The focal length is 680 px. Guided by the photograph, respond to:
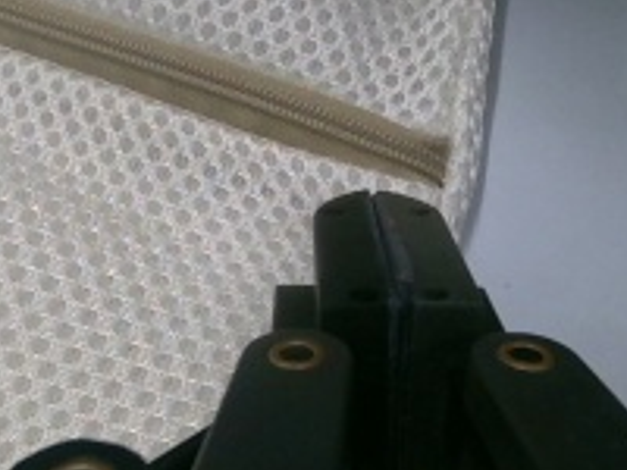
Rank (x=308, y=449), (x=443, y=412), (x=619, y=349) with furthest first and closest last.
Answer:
(x=619, y=349) > (x=443, y=412) > (x=308, y=449)

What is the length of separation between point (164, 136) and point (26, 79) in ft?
0.104

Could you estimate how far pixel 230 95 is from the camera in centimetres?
13.3

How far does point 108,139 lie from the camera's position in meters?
0.128

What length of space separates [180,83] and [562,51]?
8.0cm

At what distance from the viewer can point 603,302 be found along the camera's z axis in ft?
0.379

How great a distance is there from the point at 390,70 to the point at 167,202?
0.051 m

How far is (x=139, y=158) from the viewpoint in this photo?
0.126 meters

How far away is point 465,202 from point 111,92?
71 millimetres

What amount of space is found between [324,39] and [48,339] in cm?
7.7

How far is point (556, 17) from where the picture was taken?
0.151 m

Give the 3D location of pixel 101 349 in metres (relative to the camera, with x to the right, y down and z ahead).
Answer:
(-0.034, 0.018, 0.109)

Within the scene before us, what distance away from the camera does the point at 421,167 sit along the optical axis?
12.5 centimetres

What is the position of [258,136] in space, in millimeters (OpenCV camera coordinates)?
(-10, -19, 132)

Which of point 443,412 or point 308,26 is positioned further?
point 308,26

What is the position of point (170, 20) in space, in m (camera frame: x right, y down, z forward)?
(-0.029, -0.043, 0.140)

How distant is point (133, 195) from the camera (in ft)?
0.402

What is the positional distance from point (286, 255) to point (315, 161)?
0.067ft

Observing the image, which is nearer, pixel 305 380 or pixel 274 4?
pixel 305 380

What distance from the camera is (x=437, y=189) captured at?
124 millimetres

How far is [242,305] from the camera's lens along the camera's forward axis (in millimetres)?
111

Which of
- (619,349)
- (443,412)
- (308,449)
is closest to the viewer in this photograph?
(308,449)

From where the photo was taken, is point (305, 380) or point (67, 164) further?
point (67, 164)
